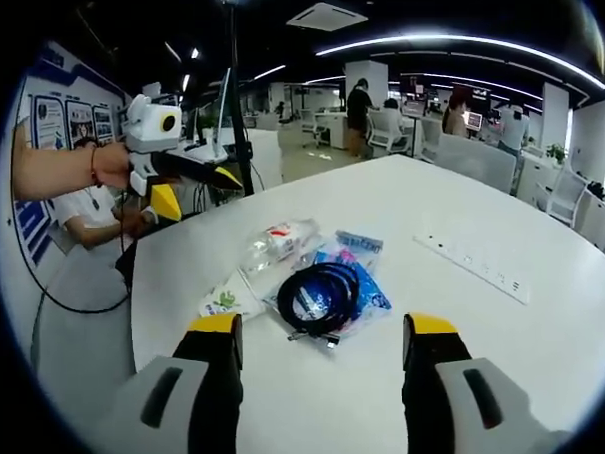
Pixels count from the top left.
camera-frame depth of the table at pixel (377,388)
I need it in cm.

18.1 cm

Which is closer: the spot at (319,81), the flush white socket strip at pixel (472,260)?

the flush white socket strip at pixel (472,260)

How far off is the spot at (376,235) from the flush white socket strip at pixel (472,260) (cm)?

22.0 cm

